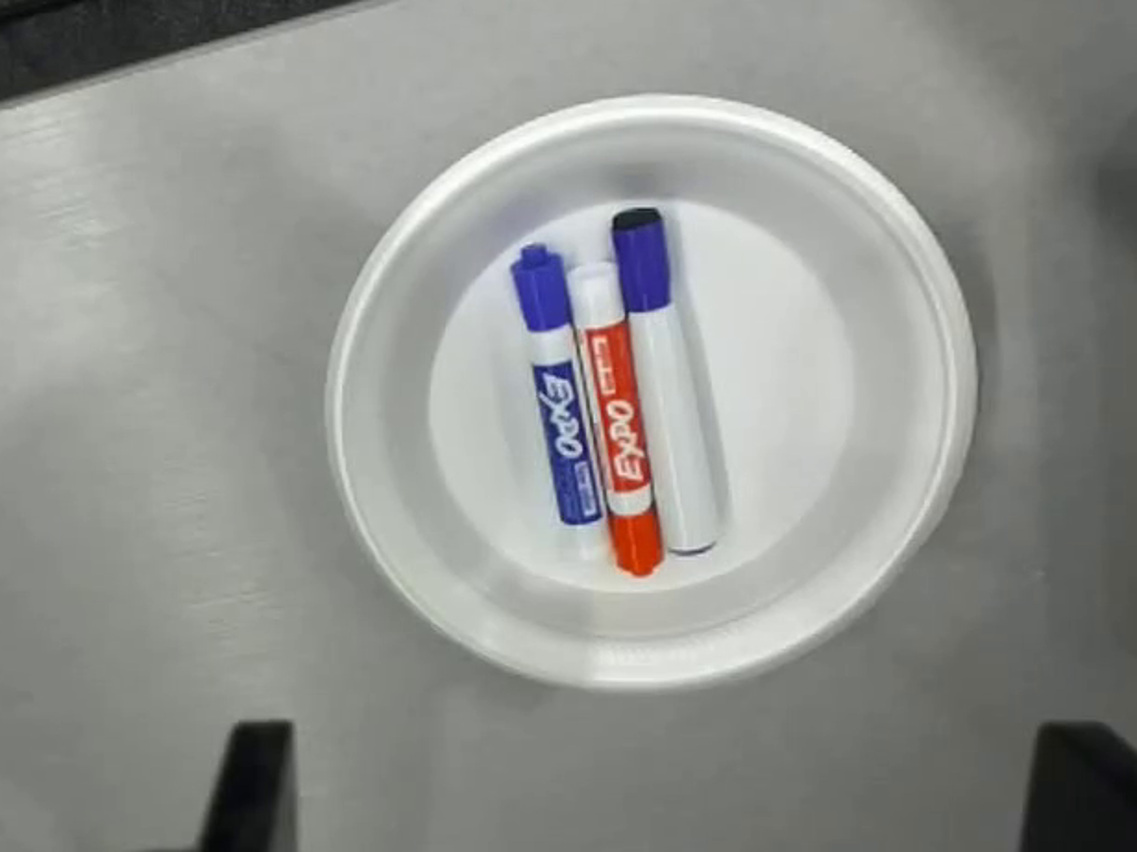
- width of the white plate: 22.4 cm
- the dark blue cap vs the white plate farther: the white plate
